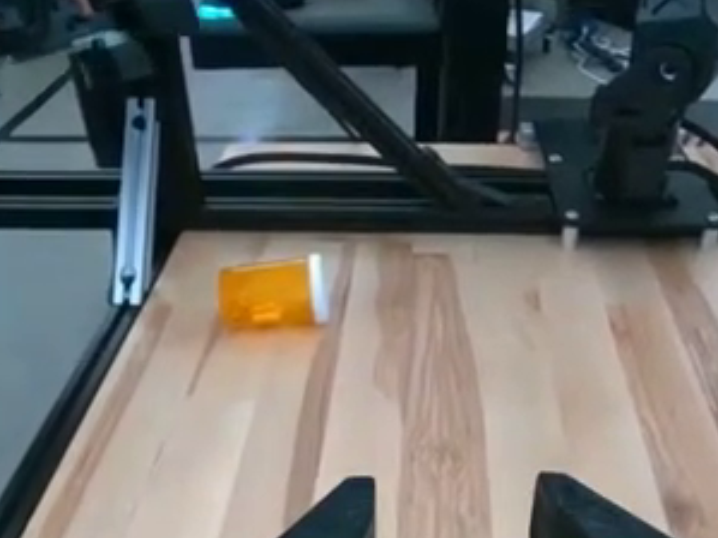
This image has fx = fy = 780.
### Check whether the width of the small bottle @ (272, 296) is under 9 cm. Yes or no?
Yes.

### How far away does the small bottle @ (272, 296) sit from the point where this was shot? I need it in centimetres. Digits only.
50.7

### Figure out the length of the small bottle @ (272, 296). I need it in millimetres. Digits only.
71

